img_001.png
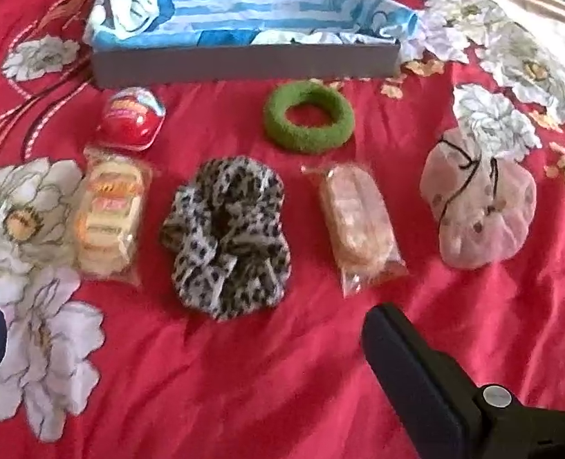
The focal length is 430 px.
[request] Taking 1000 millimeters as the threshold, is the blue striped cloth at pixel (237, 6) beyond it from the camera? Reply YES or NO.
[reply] NO
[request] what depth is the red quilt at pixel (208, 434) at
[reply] 196 millimeters
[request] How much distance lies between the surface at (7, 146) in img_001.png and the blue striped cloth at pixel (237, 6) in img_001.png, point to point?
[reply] 325 millimeters
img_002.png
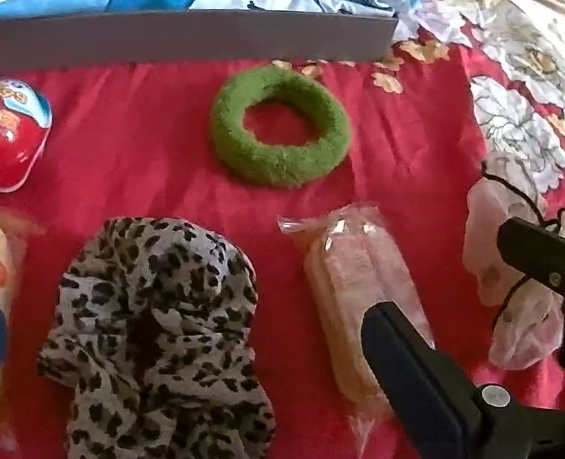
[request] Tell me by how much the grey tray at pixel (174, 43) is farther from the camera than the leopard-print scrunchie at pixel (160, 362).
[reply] 100 millimeters
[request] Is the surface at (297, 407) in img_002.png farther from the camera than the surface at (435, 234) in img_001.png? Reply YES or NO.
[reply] NO
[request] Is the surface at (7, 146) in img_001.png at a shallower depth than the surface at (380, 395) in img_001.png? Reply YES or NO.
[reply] NO
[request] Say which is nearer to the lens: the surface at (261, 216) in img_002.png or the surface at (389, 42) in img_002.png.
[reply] the surface at (261, 216) in img_002.png
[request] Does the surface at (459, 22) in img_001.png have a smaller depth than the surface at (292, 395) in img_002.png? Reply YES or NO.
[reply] NO
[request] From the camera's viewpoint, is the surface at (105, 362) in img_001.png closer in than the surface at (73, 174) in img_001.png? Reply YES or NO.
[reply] YES
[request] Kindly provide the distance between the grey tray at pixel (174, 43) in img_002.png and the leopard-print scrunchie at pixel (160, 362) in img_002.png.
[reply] 188 millimeters
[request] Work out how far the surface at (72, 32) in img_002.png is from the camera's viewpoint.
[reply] 204 millimeters
